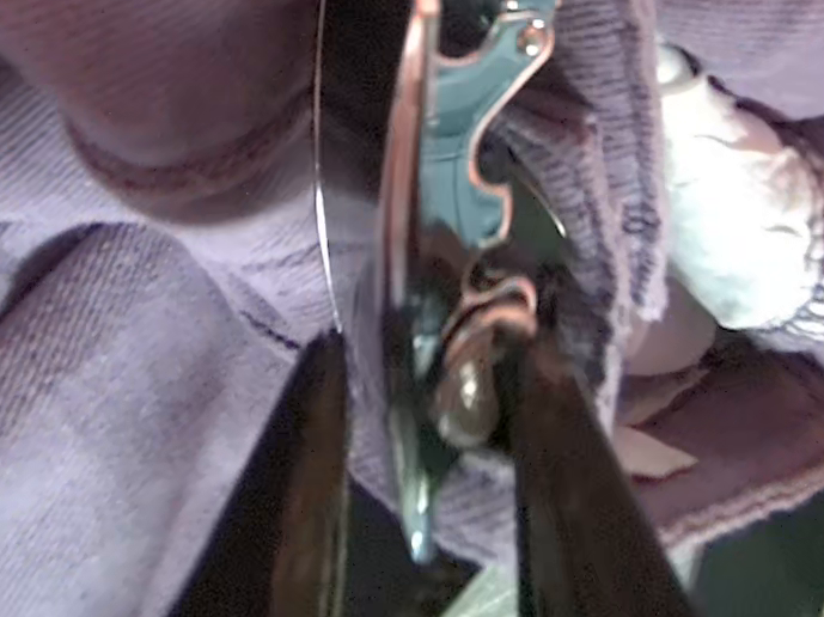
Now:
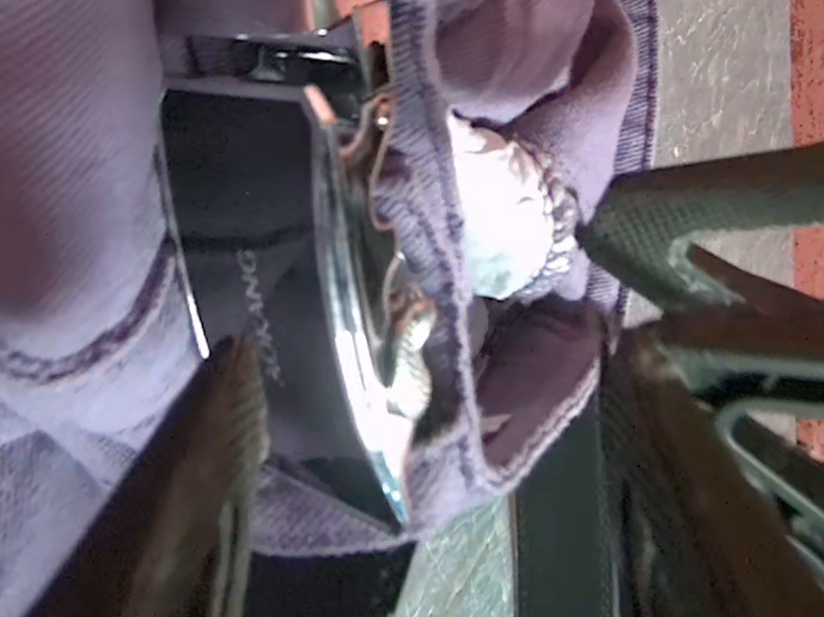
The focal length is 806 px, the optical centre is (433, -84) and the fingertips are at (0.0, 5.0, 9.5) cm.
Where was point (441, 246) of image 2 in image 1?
[610, 243]
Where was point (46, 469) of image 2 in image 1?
[172, 262]
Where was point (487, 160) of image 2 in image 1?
[736, 160]
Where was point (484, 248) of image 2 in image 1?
[715, 261]
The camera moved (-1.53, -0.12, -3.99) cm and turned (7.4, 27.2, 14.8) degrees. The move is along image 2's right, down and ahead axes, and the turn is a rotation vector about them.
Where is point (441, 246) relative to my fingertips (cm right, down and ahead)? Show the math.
Match in image 1: (610, 243)
Lens distortion: small
Corrected for the turn = (610, 243) rotated by (-7.4, -27.2, -14.8) degrees = (320, 357)
Parallax in x = 320 - 441 = -121 px
Pixels from centre = 320 - 433 = -113 px
Depth = (focal length · move right - pixels from centre · move ahead) / parallax = (806 · (-1.53) - (-113) · (-3.99)) / (-121) = (-1233.18 - 450.87) / (-121) = -1684.05 / (-121) = 13.9 cm
Right of the camera ≈ 0.1 cm
Down from the camera ≈ 5.4 cm
Offset = (right, down, depth) - fingertips = (0.1, 5.4, 13.9) - (0.0, 5.0, 9.5) = (0.1, 0.4, 4.4) cm
Between the fingers? no
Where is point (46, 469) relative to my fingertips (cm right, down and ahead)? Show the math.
Match in image 1: (172, 262)
Lens distortion: small
Corrected for the turn = (172, 262) rotated by (-7.4, -27.2, -14.8) degrees = (-247, 676)
Parallax in x = -247 - 46 = -293 px
Pixels from centre = -247 - 433 = -680 px
Depth = (focal length · move right - pixels from centre · move ahead) / parallax = (806 · (-1.53) - (-680) · (-3.99)) / (-293) = (-1233.18 - 2713.2) / (-293) = -3946.38 / (-293) = 13.5 cm
Right of the camera ≈ -6.5 cm
Down from the camera ≈ 8.7 cm
Offset = (right, down, depth) - fingertips = (-6.5, 8.7, 13.5) - (0.0, 5.0, 9.5) = (-6.5, 3.7, 4.0) cm
Between the fingers? no
